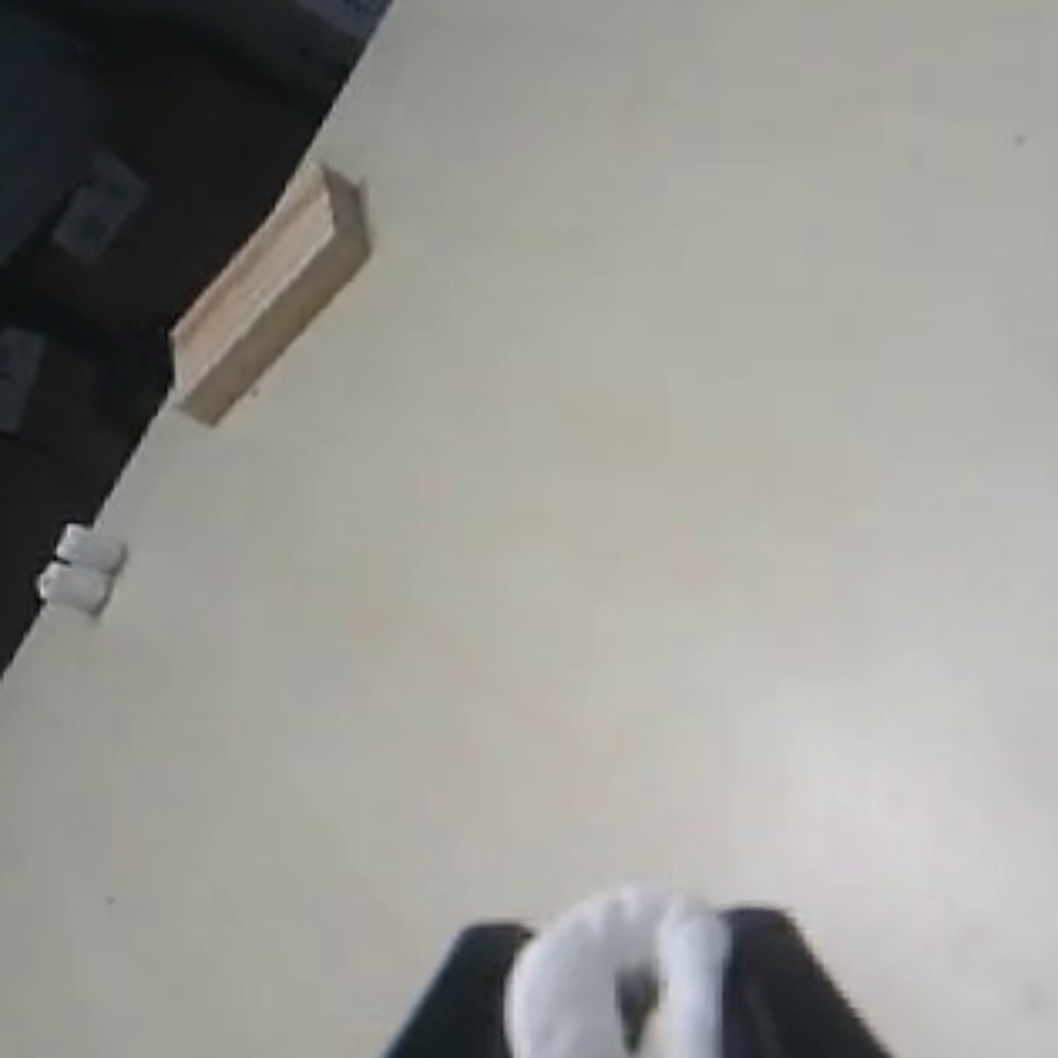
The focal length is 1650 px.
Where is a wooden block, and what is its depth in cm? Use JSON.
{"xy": [273, 293], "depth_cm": 70.2}
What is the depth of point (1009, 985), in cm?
33.0
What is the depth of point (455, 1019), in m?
0.10
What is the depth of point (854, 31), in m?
0.50
